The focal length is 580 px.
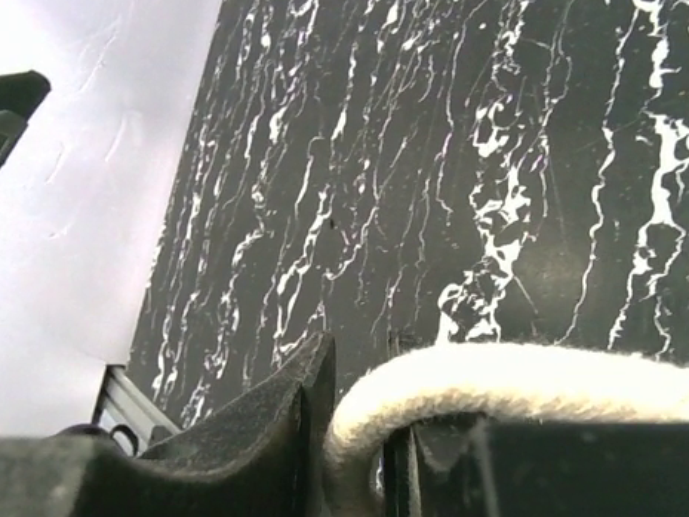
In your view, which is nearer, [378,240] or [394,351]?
[394,351]

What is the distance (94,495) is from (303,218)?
536 mm

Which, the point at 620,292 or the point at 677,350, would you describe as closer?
the point at 677,350

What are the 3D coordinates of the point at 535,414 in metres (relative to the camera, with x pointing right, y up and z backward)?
(0.029, -0.023, -0.084)

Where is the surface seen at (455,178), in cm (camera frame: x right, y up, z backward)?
(8.1, 5.8, -42.3)

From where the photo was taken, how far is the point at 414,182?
1.497ft

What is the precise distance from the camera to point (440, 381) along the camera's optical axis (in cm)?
9.1

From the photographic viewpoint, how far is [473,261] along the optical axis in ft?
1.286

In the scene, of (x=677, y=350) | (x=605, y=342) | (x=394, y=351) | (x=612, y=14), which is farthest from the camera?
(x=394, y=351)

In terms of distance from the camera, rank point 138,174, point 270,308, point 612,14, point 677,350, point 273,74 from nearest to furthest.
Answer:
point 677,350
point 612,14
point 270,308
point 273,74
point 138,174

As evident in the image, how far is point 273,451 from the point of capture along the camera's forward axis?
81mm

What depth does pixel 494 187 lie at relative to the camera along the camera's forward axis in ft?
1.285

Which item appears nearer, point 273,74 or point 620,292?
point 620,292

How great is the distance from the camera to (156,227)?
873 mm

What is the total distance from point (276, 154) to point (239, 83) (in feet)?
0.570

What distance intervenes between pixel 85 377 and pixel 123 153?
322 millimetres

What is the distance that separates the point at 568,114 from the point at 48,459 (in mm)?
374

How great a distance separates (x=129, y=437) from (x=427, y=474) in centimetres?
74.7

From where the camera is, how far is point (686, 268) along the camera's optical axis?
0.920 ft

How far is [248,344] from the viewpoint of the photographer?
59.8 centimetres

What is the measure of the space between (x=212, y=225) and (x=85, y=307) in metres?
0.254

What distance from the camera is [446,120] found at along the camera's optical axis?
0.444 metres

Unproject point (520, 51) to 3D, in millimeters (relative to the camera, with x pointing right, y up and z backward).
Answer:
(123, 145, -400)
